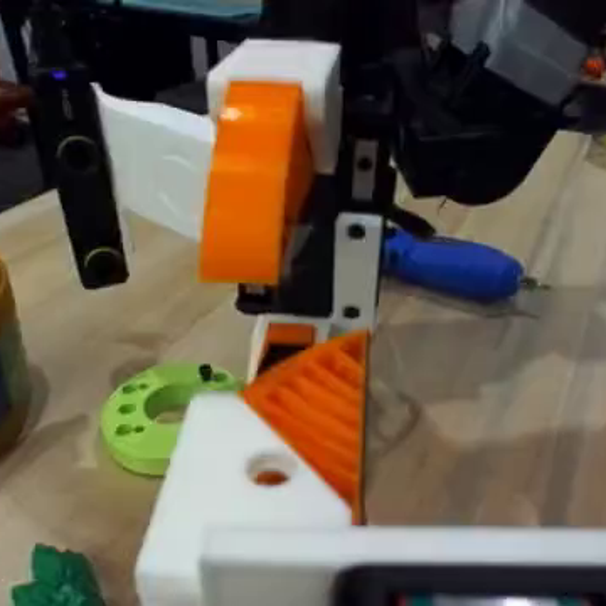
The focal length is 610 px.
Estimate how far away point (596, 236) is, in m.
0.632
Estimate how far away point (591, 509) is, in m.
0.347
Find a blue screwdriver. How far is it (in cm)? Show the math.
Location: (458, 268)
Edges: (453, 295), (465, 240)
Size in pixels = √((465 − 453)² + (295 − 240)²) = 56 px
Physical size ≈ 4.7 cm
Distance = focal length × physical size / size in pixels = 610 × 4.7 / 56 = 51.2 cm
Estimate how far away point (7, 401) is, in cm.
35.9
